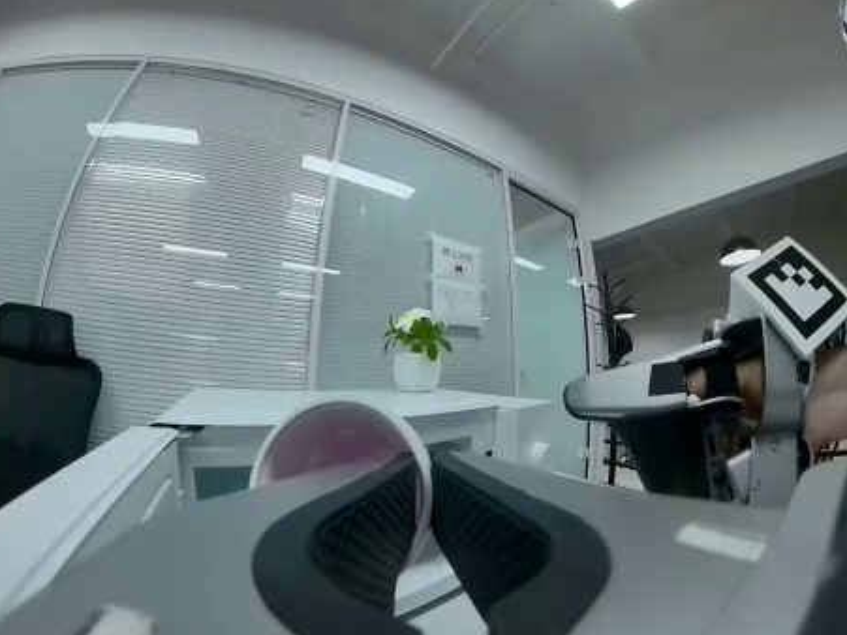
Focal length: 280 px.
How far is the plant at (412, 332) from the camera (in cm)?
48.1
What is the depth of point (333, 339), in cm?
107.5
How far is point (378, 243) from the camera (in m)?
1.242
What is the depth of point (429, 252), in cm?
137.9
